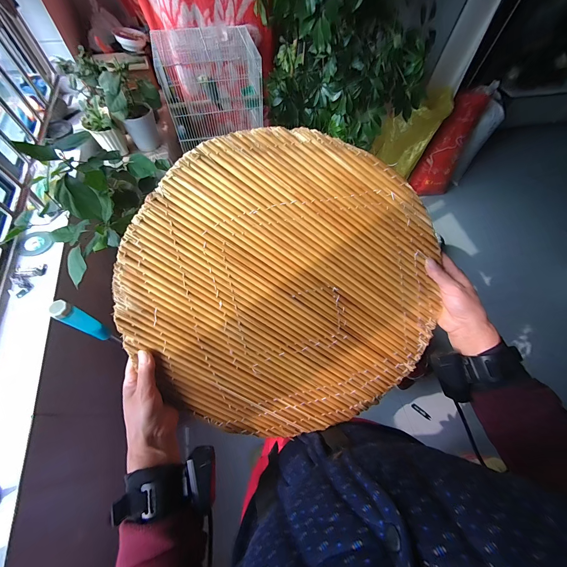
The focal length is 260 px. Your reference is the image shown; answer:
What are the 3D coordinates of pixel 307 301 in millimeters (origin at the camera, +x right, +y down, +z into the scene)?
(35, 26, 378)

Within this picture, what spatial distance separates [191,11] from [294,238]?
57.70 inches

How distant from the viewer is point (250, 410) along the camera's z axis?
395 mm

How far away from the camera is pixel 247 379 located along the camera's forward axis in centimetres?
38.3

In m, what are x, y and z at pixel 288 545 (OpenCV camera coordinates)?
(0.004, 0.199, 0.195)

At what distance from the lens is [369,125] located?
1.195 meters

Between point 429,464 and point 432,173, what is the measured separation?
7.294 feet

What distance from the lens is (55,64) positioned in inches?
47.63

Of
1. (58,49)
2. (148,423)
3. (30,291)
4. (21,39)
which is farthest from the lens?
(58,49)

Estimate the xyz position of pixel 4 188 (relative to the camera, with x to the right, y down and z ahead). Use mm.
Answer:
(-1001, -342, 921)

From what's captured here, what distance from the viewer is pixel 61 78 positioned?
4.093 ft

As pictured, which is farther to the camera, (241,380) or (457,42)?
(457,42)

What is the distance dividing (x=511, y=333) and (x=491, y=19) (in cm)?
168.5

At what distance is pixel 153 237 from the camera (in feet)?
1.087

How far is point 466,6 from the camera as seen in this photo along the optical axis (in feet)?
4.172

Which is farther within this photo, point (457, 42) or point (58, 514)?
point (457, 42)

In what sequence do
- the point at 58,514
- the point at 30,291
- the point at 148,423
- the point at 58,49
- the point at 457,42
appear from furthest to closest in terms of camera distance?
the point at 457,42, the point at 58,49, the point at 30,291, the point at 58,514, the point at 148,423

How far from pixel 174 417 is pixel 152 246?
0.235 meters

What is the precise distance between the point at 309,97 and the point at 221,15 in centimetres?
52.6

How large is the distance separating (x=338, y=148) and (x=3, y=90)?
1.433 m

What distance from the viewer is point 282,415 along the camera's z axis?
404mm

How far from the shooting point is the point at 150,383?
33.7cm
